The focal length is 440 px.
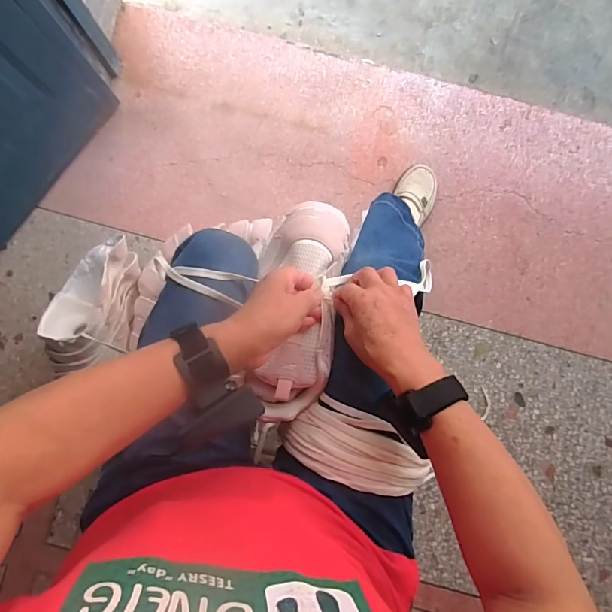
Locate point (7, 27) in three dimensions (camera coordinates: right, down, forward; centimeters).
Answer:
(-44.5, -41.4, 64.8)

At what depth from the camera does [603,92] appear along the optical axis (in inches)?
41.76

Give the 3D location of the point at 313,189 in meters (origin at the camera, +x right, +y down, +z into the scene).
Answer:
(0.017, -0.251, 0.947)

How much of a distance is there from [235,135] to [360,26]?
409mm

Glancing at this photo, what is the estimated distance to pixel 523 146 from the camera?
99.4cm

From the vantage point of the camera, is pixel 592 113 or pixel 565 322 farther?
pixel 592 113

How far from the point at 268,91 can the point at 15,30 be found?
1.568 feet

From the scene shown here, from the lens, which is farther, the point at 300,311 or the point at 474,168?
the point at 474,168

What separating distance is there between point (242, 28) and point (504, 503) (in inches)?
42.55

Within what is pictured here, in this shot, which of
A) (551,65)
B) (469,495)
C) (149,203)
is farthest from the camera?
(551,65)

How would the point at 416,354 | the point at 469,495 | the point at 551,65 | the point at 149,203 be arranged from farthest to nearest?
1. the point at 551,65
2. the point at 149,203
3. the point at 416,354
4. the point at 469,495

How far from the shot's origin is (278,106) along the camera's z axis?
97.0 cm

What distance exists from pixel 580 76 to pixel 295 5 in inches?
27.63

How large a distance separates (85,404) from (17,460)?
0.160ft

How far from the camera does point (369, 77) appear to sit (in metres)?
0.990

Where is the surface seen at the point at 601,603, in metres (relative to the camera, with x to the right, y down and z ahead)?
(0.650, 0.653, 0.969)

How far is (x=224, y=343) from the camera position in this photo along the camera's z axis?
13.79 inches

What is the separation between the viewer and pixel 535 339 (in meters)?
0.945

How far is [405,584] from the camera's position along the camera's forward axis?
44.8 centimetres

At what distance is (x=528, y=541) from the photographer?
314mm

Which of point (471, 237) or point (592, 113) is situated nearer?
point (471, 237)

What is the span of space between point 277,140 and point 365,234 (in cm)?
43.6

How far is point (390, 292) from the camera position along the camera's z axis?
44.6cm
